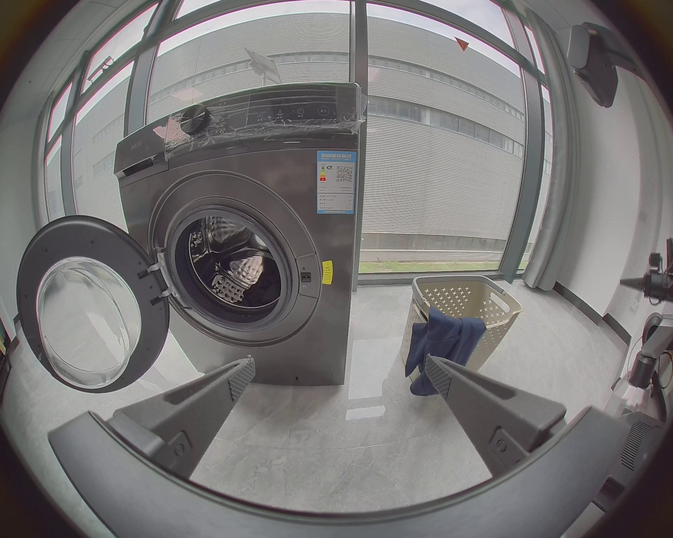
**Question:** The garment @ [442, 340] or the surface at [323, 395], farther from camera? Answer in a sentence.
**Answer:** Ranking the garment @ [442, 340] and the surface at [323, 395] by depth, the farther comes out as the surface at [323, 395].

